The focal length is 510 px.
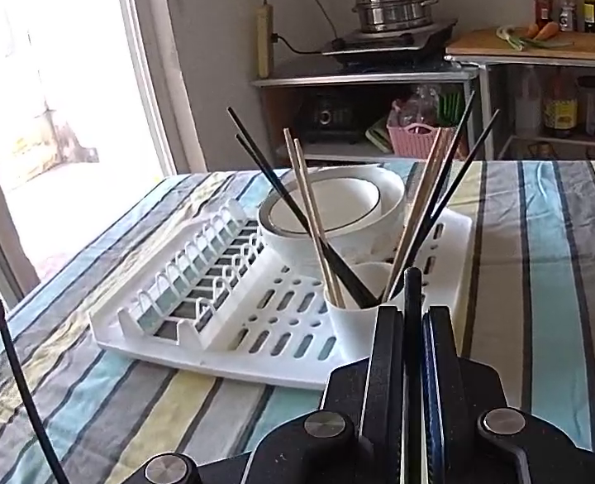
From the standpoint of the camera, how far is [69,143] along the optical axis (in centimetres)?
354.4

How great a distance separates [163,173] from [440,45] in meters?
0.962

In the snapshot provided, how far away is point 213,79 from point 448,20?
2.520 feet

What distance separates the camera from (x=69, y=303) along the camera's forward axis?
1.995 ft

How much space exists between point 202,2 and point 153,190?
30.24 inches

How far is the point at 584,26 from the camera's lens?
1297 millimetres

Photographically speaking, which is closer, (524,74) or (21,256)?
(21,256)

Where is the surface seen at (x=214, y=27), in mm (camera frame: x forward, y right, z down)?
(1416, -269, -624)

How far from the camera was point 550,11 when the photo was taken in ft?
4.421

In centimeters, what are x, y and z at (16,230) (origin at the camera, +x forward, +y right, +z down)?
(112.4, -70.4, -1.1)

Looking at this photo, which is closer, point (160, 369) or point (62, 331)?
point (160, 369)

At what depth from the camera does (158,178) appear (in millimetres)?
1608

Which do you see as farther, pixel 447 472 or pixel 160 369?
pixel 160 369

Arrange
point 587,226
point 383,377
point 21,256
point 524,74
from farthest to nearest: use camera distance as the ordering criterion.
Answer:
1. point 524,74
2. point 21,256
3. point 587,226
4. point 383,377

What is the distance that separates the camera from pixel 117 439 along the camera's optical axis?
396 mm

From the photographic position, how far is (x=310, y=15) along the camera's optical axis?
1740 millimetres

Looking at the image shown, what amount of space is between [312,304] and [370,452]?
422 mm

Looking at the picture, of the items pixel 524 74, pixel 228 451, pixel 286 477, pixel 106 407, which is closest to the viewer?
pixel 286 477

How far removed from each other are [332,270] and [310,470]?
13.30 inches

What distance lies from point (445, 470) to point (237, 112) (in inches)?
61.78

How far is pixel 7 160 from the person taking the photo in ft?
11.082

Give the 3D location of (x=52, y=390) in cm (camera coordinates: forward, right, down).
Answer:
(46.6, -25.8, 15.3)

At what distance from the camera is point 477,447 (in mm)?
74
